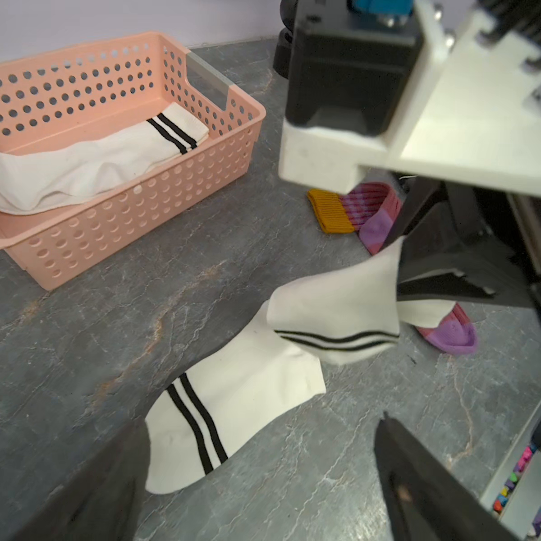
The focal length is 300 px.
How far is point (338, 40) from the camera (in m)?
0.073
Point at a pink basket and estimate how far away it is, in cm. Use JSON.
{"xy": [43, 102], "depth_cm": 35.9}
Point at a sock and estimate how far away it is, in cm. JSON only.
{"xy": [260, 376], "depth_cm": 27.5}
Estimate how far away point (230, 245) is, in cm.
35.2
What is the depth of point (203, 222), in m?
0.362
